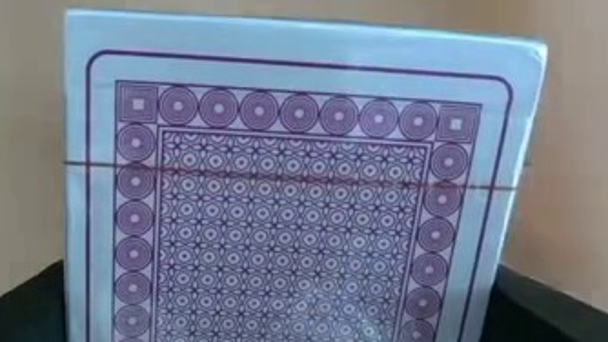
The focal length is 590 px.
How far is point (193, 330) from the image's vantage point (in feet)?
0.274

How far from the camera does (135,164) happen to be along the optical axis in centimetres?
7.6

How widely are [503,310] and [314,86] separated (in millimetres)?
43

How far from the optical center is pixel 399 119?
8.0 centimetres

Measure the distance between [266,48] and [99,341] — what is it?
0.156 ft

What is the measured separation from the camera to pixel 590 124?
0.510 ft

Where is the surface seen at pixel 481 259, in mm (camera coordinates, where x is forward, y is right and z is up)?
(88, 25, -13)

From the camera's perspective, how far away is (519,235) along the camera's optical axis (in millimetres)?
157

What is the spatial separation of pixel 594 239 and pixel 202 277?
0.376 ft

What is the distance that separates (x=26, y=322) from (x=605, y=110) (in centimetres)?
14.1

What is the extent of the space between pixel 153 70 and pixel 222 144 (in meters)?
0.013

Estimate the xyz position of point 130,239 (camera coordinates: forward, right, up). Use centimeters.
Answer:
(7.9, -2.4, -0.9)

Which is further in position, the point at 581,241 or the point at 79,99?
the point at 581,241

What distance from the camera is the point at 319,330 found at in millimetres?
87

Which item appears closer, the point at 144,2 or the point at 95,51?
the point at 95,51

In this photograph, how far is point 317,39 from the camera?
0.249 feet

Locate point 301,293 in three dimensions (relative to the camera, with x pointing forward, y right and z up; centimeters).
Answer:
(8.5, -0.1, -1.8)

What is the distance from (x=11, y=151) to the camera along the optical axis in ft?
0.485

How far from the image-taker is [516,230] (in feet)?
0.515

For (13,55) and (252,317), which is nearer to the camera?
(252,317)

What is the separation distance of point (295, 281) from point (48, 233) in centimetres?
9.4
